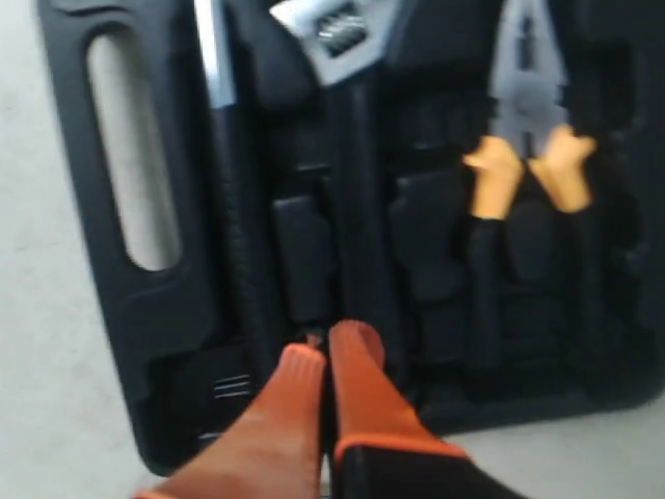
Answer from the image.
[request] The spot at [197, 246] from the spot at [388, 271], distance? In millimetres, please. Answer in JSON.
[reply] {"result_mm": 74}
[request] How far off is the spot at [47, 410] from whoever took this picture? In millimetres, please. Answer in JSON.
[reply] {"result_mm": 243}
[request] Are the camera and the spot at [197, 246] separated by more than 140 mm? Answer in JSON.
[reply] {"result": true}
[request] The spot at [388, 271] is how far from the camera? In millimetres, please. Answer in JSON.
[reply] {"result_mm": 196}
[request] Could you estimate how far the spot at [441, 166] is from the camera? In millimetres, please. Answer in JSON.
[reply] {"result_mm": 186}
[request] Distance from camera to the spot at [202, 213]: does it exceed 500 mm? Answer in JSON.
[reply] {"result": false}
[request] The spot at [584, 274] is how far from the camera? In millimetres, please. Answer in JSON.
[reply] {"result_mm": 195}
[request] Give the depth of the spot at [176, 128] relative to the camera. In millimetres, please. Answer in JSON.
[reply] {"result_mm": 191}
